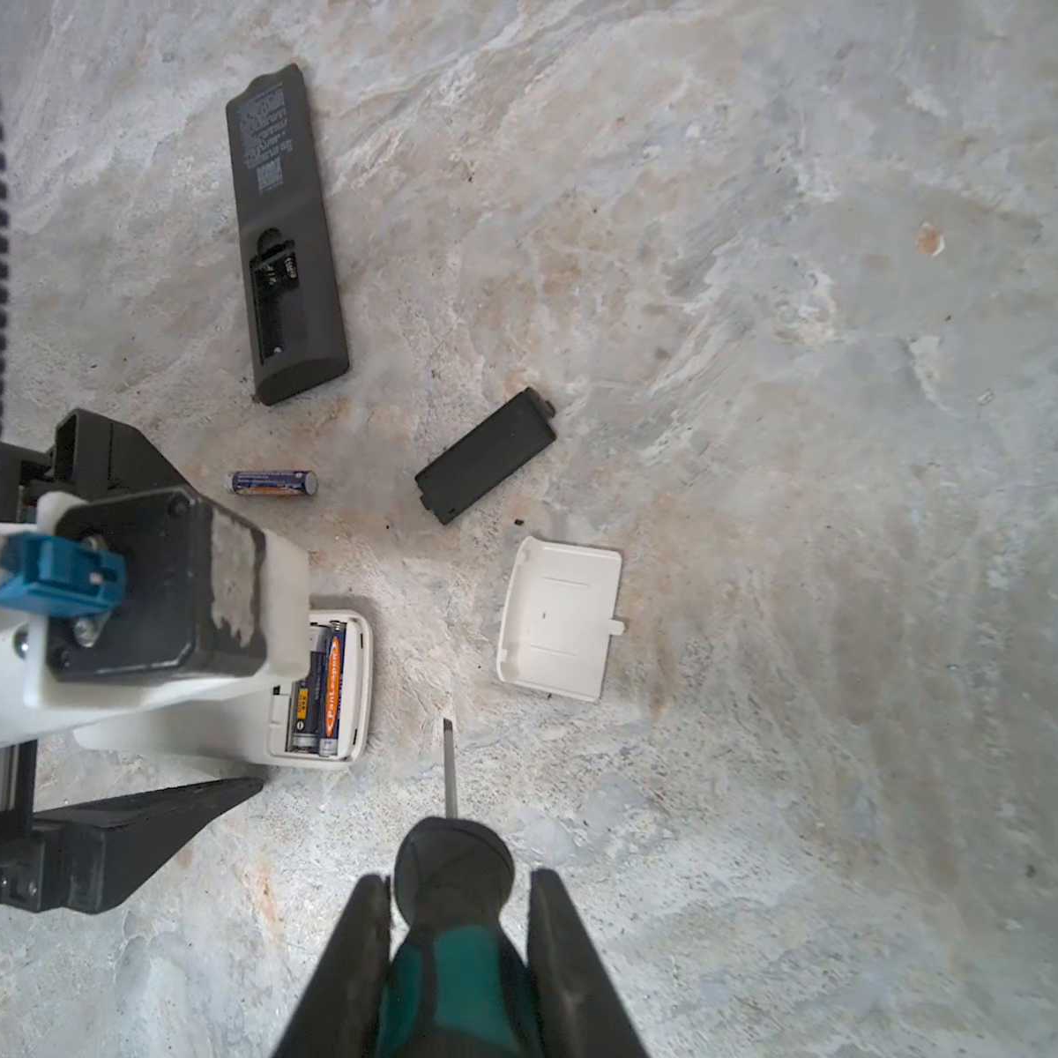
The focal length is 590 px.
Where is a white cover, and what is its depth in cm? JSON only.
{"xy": [560, 618], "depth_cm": 20.8}
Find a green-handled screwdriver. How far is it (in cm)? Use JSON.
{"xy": [452, 926], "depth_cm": 7.3}
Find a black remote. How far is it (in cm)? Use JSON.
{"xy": [283, 239], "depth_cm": 27.1}
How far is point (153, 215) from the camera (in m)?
0.334
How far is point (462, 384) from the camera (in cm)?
24.4
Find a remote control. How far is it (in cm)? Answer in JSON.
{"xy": [334, 682], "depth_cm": 22.2}
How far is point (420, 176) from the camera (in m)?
0.275
